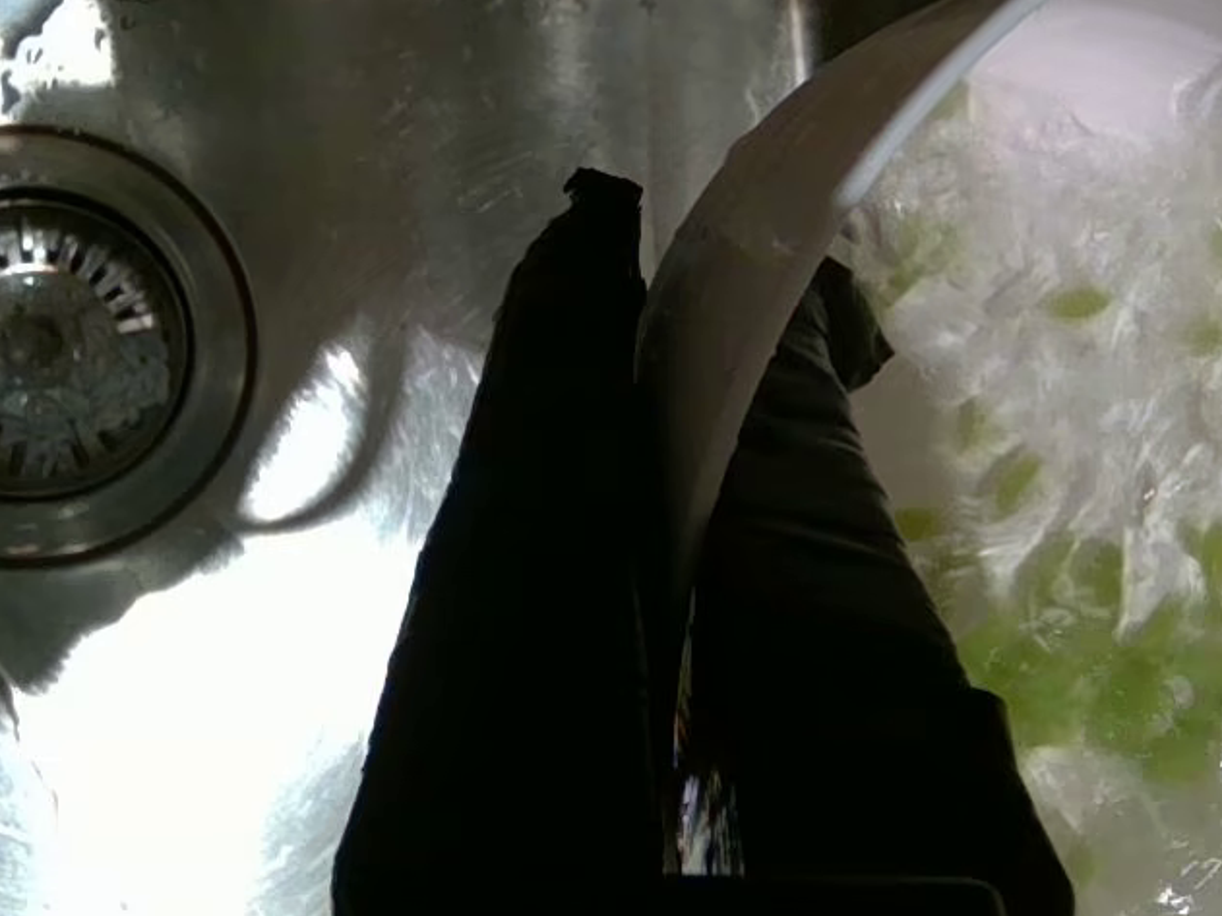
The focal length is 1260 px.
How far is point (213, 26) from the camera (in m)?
0.334
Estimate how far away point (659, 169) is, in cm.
36.6
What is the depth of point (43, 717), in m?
0.330
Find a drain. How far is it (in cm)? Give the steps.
Position in the image: (20, 353)
Endpoints: (17, 128), (17, 560)
Apparent size = 560 - 128 = 432 px
Physical size ≈ 11.2 cm
Depth = focal length × physical size / apparent size = 1260 × 11.2 / 432 = 32.7 cm
